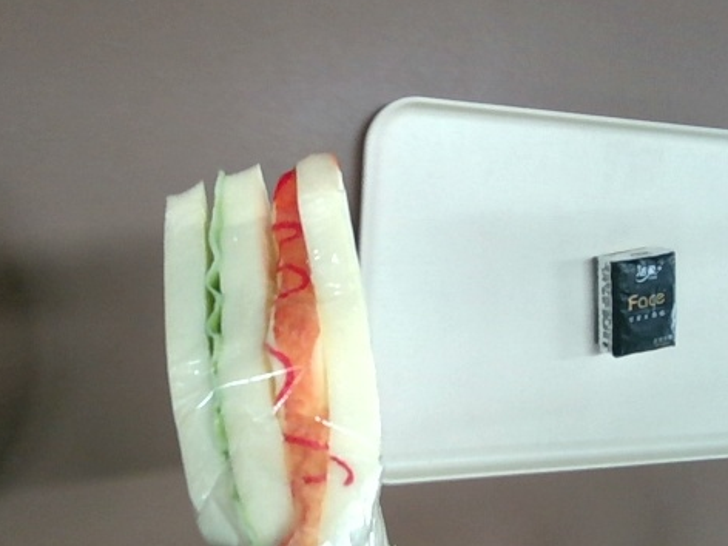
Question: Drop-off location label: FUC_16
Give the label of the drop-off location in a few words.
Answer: FUC_16

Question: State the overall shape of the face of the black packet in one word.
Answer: Rectangular

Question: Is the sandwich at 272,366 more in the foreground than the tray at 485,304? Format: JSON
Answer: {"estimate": true}

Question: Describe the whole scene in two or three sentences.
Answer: A plastic-wrapped sandwich with green and red-orange layers is in the foreground. To its right, a white tray with rounded corners lies on a grey-brown surface. A small black packet with the word "Face" on it sits on the tray.

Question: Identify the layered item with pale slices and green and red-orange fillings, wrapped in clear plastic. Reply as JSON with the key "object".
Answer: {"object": "sandwich"}

